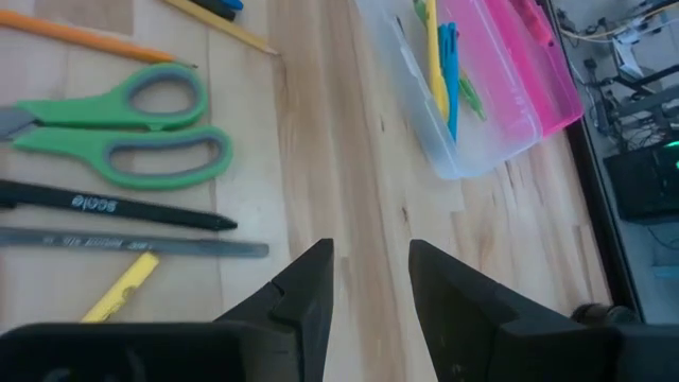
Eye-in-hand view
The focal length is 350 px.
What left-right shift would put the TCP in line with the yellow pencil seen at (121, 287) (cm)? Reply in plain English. I need to move sideways to line up with the yellow pencil seen at (121, 287), and the move is 11.9 centimeters to the left.
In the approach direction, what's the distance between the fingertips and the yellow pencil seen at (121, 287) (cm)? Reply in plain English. The remaining forward travel before the fingers are even with the yellow pencil seen at (121, 287) is 4.7 centimeters.
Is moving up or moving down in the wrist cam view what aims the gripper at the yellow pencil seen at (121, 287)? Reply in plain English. For the jaws to point directly at the yellow pencil seen at (121, 287), the camera frame direction is down.
